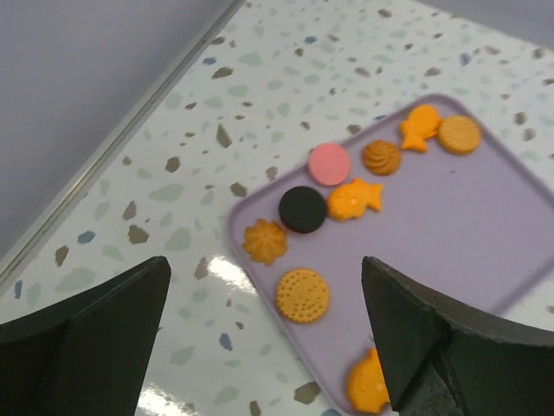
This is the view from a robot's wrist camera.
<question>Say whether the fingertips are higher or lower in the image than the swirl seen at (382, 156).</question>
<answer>Lower</answer>
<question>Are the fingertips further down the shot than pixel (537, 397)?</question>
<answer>No</answer>
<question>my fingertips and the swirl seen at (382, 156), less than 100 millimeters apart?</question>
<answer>No</answer>
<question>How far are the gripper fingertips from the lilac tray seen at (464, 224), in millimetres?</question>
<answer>268</answer>
